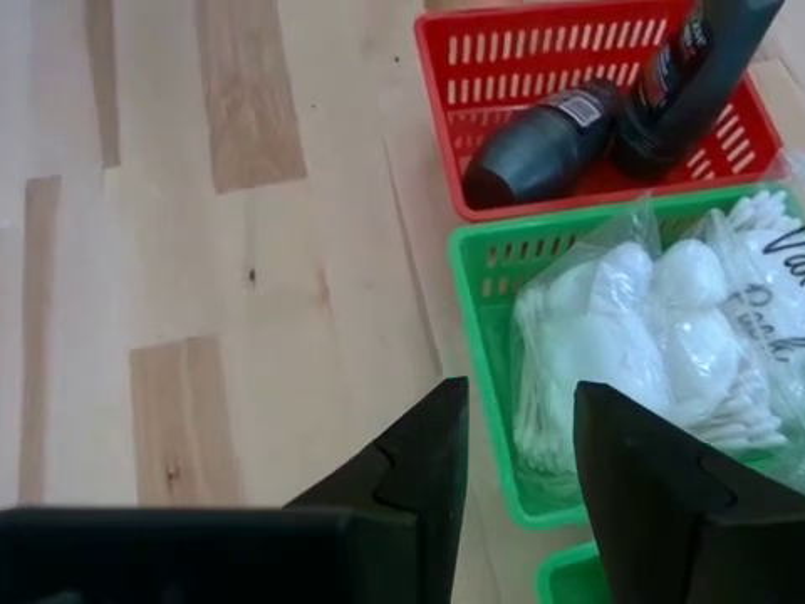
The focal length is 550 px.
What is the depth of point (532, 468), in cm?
21.5
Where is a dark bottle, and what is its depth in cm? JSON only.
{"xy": [688, 83], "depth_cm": 23.2}
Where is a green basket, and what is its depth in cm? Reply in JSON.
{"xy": [500, 252], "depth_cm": 22.7}
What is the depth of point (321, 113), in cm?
29.7
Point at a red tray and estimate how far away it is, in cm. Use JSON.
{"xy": [505, 56], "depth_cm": 27.8}
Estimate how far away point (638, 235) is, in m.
0.221
